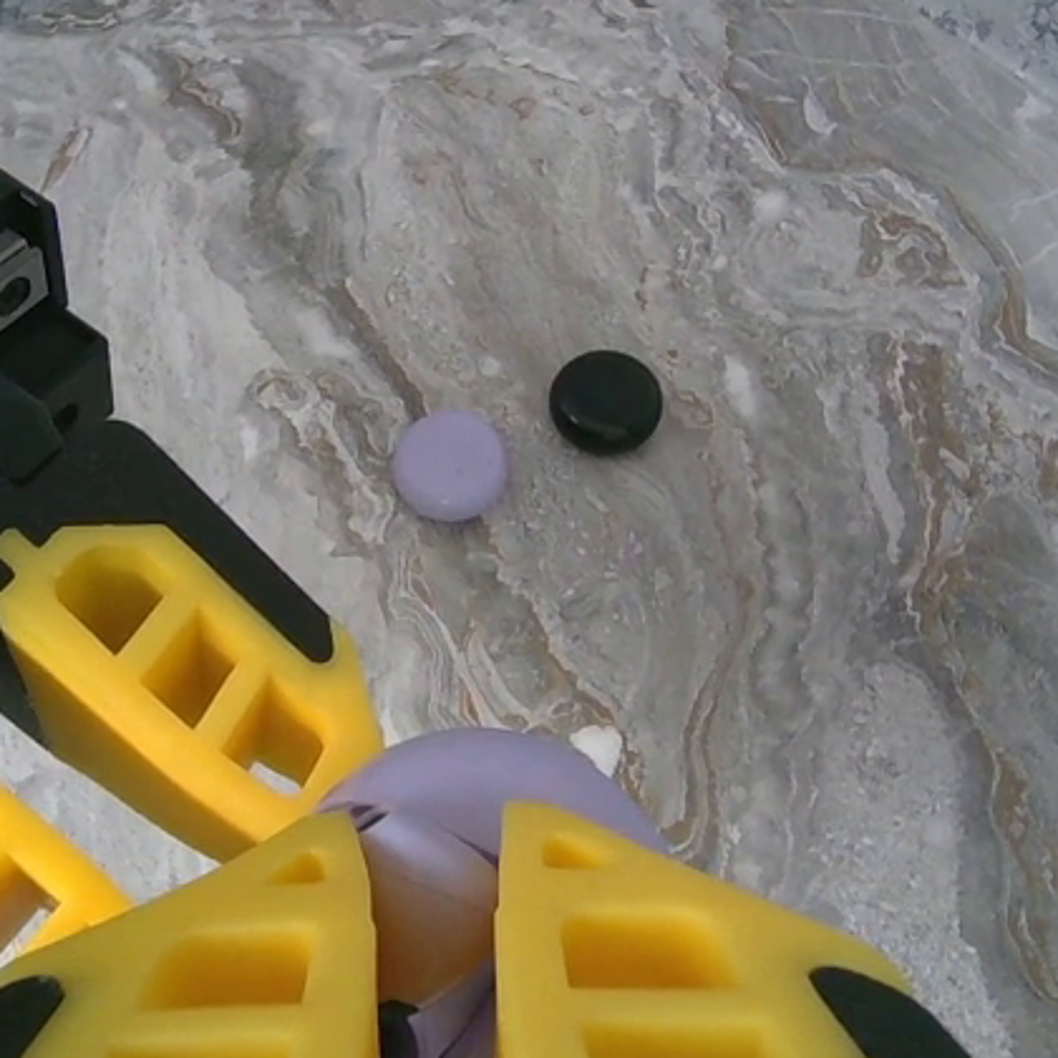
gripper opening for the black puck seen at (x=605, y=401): 0.049 m
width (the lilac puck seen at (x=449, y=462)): 0.049 m
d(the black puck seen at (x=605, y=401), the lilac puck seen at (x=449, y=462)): 0.073 m
